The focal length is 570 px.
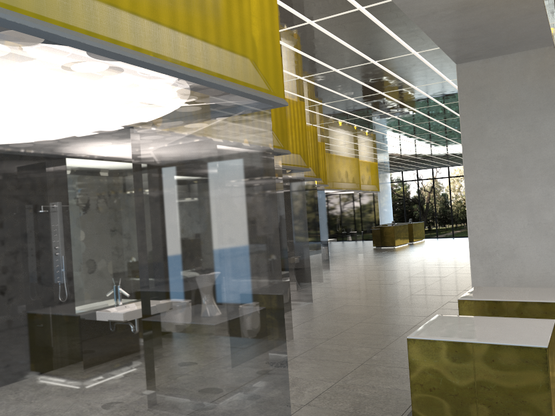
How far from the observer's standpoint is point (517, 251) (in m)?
11.9

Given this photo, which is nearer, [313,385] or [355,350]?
[313,385]

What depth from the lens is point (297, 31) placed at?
10.7m

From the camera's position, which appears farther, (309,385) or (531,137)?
(531,137)

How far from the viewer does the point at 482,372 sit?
633 cm

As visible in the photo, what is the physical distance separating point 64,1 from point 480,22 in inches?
298

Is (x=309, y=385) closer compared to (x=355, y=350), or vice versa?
(x=309, y=385)

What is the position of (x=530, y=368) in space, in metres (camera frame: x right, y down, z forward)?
(2.40, 1.57, 6.15)

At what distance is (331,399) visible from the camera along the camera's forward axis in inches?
320

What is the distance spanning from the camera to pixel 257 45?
6364 mm

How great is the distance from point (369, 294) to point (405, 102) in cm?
609

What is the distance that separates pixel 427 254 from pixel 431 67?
813 inches

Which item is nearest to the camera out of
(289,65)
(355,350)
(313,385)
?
(313,385)

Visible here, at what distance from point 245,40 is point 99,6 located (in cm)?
230

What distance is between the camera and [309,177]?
70.2 feet

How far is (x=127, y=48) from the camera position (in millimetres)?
4336

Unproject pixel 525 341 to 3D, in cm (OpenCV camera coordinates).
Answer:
(242, 134, 631)

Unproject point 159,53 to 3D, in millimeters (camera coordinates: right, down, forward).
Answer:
(-986, -1299, 4705)

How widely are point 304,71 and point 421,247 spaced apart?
2922 cm

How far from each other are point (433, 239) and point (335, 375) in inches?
1691

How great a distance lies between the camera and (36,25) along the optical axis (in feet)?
11.3

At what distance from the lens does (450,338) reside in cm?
652

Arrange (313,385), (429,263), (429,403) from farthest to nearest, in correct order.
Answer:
(429,263) > (313,385) > (429,403)
